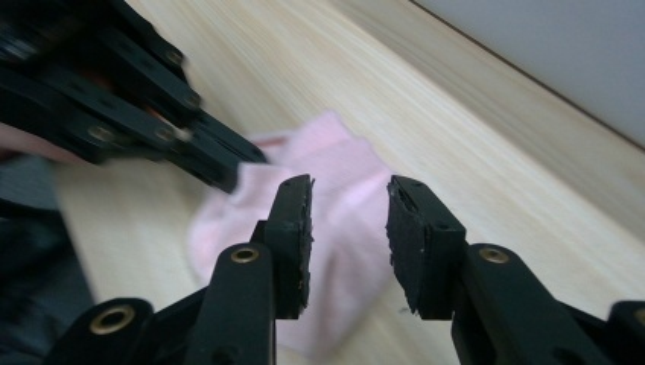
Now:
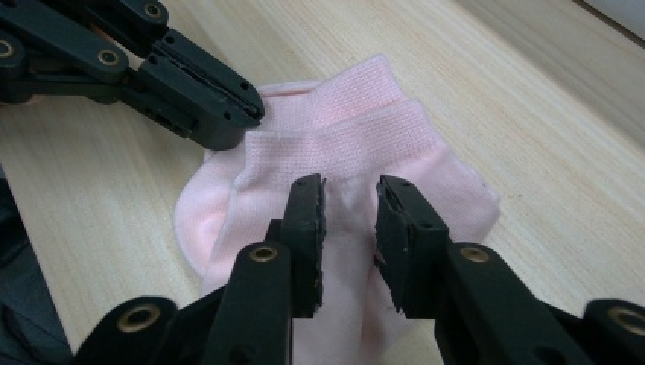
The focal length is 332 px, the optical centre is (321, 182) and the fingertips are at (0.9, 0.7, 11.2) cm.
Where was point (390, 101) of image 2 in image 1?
[343, 139]
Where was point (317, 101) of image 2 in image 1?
[296, 145]
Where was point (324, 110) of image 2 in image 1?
[298, 148]
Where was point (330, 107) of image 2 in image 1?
[302, 146]
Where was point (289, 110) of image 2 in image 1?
[277, 152]
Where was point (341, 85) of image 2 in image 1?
[313, 133]
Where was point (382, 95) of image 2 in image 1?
[337, 135]
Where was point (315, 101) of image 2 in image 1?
[295, 145]
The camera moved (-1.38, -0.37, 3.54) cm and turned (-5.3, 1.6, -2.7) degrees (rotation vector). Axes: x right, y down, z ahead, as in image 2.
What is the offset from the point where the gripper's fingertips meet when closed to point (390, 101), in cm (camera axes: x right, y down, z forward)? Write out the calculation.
Same point in image 1: (343, 139)
Lens distortion: small
With the camera's turn undone = (343, 139) rotated by (5.3, -1.6, 2.7) degrees = (337, 108)
Parallax in x = 337 − 390 = -53 px
Pixels from centre = 337 − 321 = 16 px
Depth = (focal length × move right − pixels from centre × move ahead) / parallax = (332 × (-1.38) − 16 × 3.54) / (-53) = (-458.16 − 56.64) / (-53) = -514.8 / (-53) = 9.7 cm
Right of the camera = (x − centre x) × depth / focal length = (390 − 321) × 9.7 / 332 = 2.0 cm
Down from the camera = (y − centre y) × depth / focal length = (101 − 182) × 9.7 / 332 = -2.4 cm
Offset = (right, down, depth) − fingertips = (2.0, -2.4, 9.7) − (0.9, 0.7, 11.2) = (1.1, -3.1, -1.5) cm
Is that point where the fingertips would close? no
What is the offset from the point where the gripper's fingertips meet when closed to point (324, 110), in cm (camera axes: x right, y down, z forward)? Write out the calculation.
Same point in image 1: (298, 148)
Lens distortion: small
With the camera's turn undone = (298, 148) rotated by (5.3, -1.6, 2.7) degrees = (291, 115)
Parallax in x = 291 − 324 = -33 px
Pixels from centre = 291 − 321 = -30 px
Depth = (focal length × move right − pixels from centre × move ahead) / parallax = (332 × (-1.38) − (-30) × 3.54) / (-33) = (-458.16 − (-106.2)) / (-33) = -351.96 / (-33) = 10.7 cm
Right of the camera = (x − centre x) × depth / focal length = (324 − 321) × 10.7 / 332 = 0.1 cm
Down from the camera = (y − centre y) × depth / focal length = (110 − 182) × 10.7 / 332 = -2.3 cm
Offset = (right, down, depth) − fingertips = (0.1, -2.3, 10.7) − (0.9, 0.7, 11.2) = (-0.8, -3.0, -0.5) cm
Is that point where the fingertips would close? no
